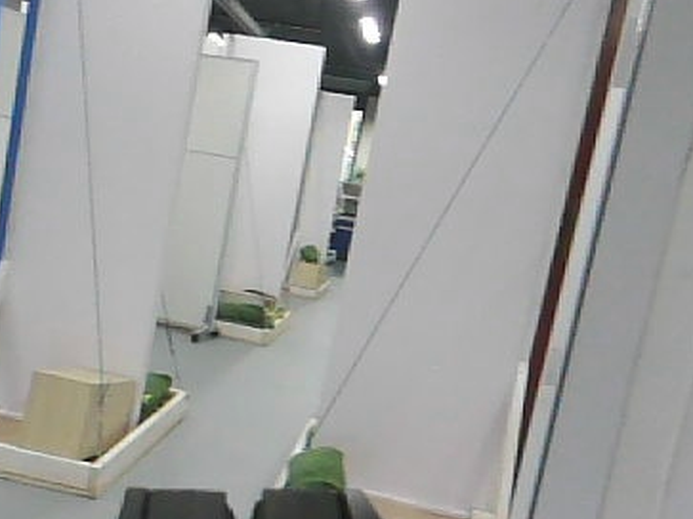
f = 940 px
Prompt: From this vantage point, how far off is the spot at (629, 220)?
Response: 1.6 ft

Prompt: Tell me the distance from the viewpoint to the spot at (48, 399).
Response: 9.2 ft

Prompt: Using depth, how far is the spot at (48, 399) from the spot at (128, 468)?
Response: 1.3 ft

Prompt: Please report the distance between the lens and the spot at (669, 18).
Response: 1.6 ft

Prompt: Compute the depth of the spot at (128, 468) in camera coordinates.
Response: 9.9 ft

Prompt: Can you tell how far the spot at (552, 378) is from the camera?
Response: 1.8 ft

Prompt: What's the camera depth reading for the spot at (8, 498)?
Response: 8.4 ft

